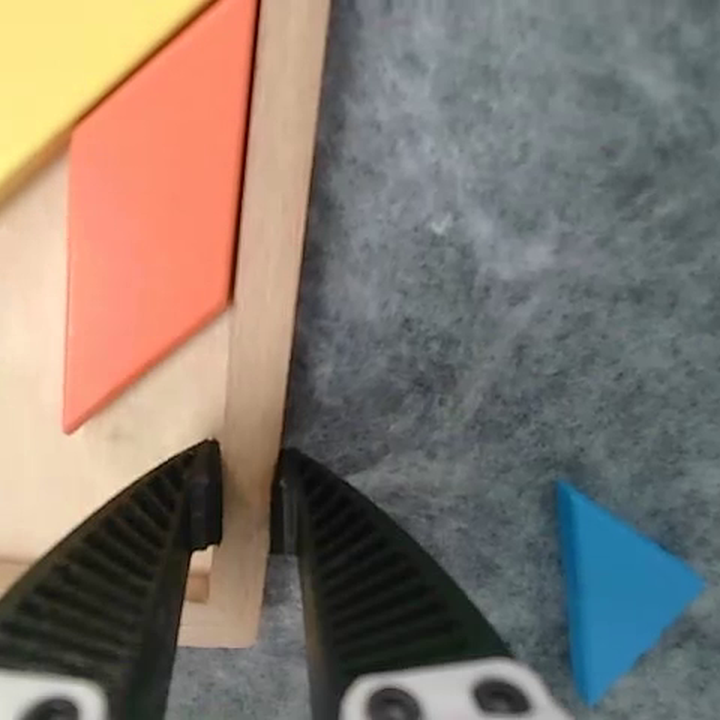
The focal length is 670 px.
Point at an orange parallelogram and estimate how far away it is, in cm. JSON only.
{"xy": [158, 153], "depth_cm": 10.6}
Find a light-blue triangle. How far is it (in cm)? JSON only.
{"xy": [627, 588], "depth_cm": 13.0}
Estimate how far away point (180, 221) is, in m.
0.109
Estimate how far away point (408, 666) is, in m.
0.077
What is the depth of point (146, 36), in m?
0.101
